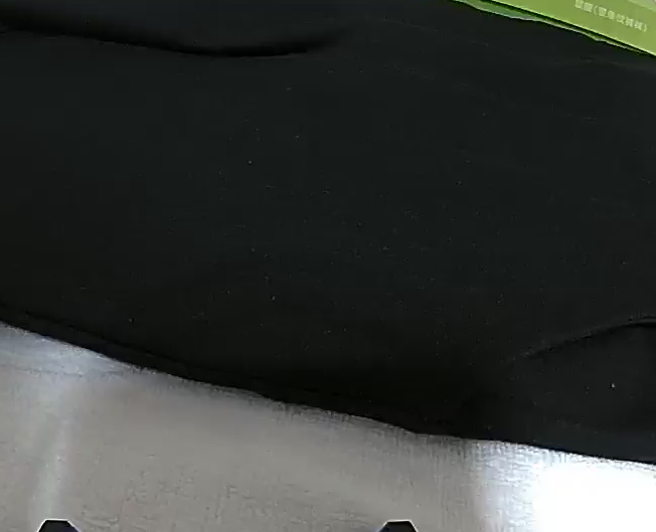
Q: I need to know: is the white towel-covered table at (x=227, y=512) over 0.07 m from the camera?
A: Yes.
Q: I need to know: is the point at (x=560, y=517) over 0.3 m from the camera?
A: No.
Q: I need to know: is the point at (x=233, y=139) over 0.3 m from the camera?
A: No.
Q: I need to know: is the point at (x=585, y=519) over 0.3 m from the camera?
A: No.
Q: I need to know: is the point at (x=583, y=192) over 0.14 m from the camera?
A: Yes.
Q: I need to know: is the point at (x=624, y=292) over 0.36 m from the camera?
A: No.
